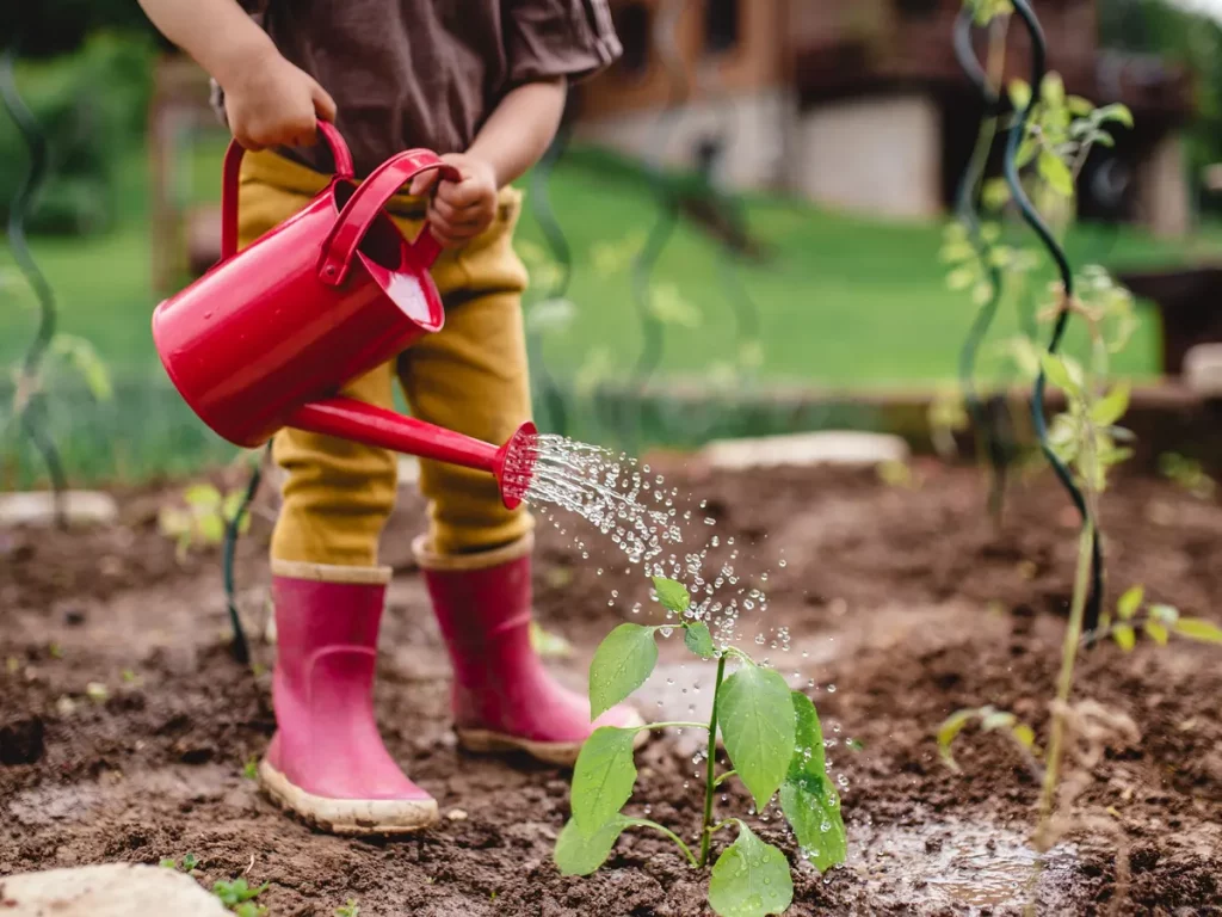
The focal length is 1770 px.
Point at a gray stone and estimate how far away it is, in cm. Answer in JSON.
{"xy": [808, 451], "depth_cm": 244.0}
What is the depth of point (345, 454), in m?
1.27
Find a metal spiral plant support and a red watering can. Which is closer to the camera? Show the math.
Metal spiral plant support: at (983, 259), depth ≈ 171.6 cm
Red watering can: at (321, 321), depth ≈ 114.1 cm
Compare the depths: 114.1 < 171.6
Closer to the camera: red watering can
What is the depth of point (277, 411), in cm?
116.2
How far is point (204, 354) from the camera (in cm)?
114.8
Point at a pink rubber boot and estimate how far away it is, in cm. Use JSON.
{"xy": [335, 706], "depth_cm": 126.0}
